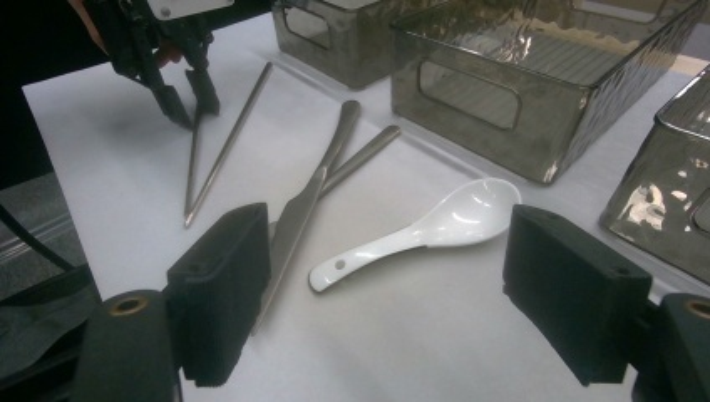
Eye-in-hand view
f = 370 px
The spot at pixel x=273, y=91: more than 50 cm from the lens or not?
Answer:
No.
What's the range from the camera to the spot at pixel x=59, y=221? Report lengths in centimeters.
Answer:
120.1
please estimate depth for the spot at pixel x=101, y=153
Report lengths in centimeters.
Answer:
31.5
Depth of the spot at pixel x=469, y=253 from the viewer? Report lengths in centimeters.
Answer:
21.9
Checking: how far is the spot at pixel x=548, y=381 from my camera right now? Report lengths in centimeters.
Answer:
16.7
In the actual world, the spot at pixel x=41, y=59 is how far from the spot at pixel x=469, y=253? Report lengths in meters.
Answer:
1.341
